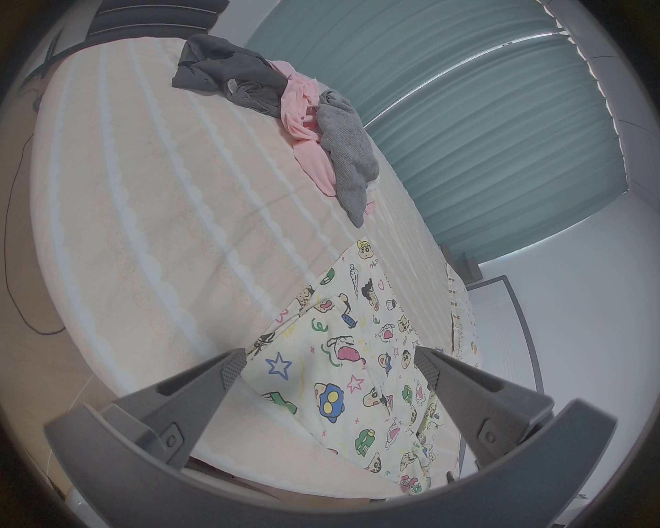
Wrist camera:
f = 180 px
Could you tell me how far apart the spot at (391,334) and the spot at (292,131) really are (meters)? Answer: Roughly 0.471 m.
Which one's nearer, the spot at (427,230) or the spot at (391,334)? Answer: Going with the spot at (391,334).
Could you estimate how far the spot at (292,131) is from the camera (meters)? Answer: Somewhere near 0.310 m.
